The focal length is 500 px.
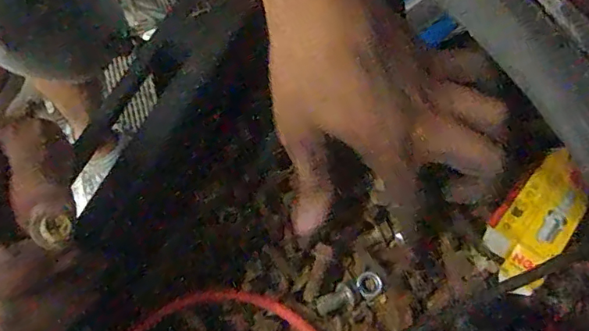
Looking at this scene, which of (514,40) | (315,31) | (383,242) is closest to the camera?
(514,40)

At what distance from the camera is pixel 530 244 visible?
0.30 meters

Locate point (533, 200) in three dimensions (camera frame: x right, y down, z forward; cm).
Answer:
(15.5, 2.3, 31.9)

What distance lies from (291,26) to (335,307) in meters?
0.18

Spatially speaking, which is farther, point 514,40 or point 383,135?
point 383,135

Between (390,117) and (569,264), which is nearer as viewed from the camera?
(390,117)

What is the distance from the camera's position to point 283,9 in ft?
0.86

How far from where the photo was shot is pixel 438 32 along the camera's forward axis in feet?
0.79

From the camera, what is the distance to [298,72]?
0.27 m

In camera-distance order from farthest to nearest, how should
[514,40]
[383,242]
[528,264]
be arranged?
[383,242]
[528,264]
[514,40]

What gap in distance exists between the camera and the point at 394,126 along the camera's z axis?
27.0 centimetres

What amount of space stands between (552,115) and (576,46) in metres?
0.04

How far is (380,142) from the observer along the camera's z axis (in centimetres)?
27.2

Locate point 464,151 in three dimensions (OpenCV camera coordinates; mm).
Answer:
(95, -8, 275)

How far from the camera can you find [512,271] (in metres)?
0.30

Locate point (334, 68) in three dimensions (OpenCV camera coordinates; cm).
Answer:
(2.1, -5.2, 26.4)

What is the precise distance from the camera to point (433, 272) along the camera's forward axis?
33.7 cm

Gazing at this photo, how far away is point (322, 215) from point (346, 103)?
0.225 feet

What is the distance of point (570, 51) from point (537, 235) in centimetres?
13.4

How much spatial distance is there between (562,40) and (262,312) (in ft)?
0.77

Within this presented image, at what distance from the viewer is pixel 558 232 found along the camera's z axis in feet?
1.00

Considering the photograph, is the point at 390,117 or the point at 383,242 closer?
the point at 390,117

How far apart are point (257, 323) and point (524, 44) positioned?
23.0cm
